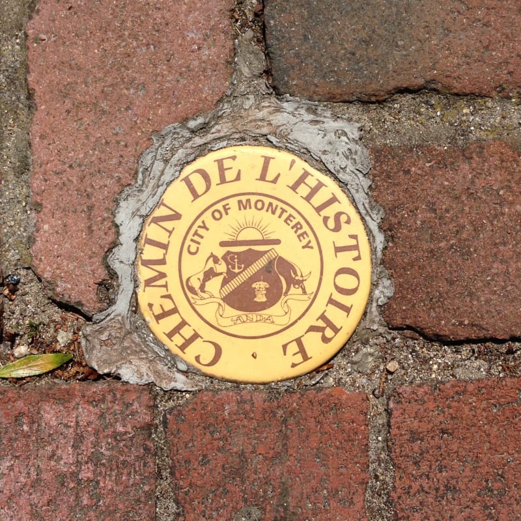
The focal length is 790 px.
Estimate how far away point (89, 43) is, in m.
0.364
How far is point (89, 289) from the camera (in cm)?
36.0
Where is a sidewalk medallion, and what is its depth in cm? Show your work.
Pixel: (254, 266)
Edge pixels: (211, 152), (295, 375)
Size in the image = √((295 − 211)² + (375 − 152)²) = 238 px
Actual size ≈ 10.7 cm
Distance = focal length × actual size / size in the image = 790 × 10.7 / 238 = 35.5 cm
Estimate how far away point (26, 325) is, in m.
0.364
